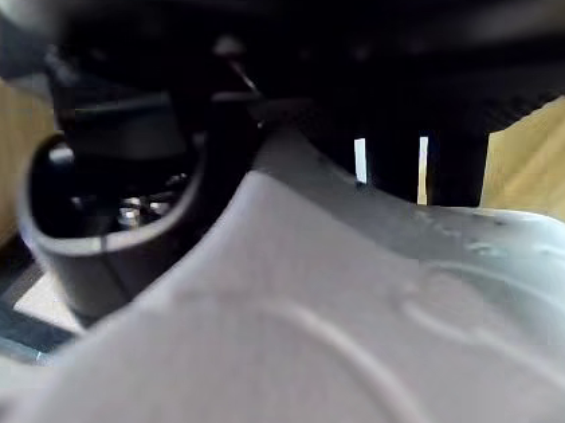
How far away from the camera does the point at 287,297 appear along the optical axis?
63mm

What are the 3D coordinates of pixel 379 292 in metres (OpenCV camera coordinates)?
(0.016, 0.013, 0.065)

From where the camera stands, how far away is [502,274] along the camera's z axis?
7.0 cm

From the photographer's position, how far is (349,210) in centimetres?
7.5

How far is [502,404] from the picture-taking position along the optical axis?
5.5 centimetres

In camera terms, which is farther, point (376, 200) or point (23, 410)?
point (376, 200)

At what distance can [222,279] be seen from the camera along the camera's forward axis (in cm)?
6.3

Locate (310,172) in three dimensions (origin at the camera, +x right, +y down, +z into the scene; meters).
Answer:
(0.006, -0.007, 0.077)

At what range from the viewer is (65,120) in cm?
5.7

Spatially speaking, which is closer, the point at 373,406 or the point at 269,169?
the point at 373,406

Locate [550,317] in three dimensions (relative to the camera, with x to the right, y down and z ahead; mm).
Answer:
(47, 19, 64)

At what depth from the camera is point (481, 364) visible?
5.9cm

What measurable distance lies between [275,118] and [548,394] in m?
0.063

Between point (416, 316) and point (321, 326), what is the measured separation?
0.016 m

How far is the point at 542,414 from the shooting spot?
0.054 meters

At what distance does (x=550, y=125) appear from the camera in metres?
0.309

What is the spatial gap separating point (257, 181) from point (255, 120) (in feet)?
0.034

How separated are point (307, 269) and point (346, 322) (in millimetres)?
11

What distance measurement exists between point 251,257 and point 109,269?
2.0 cm

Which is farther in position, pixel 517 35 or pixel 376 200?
pixel 376 200
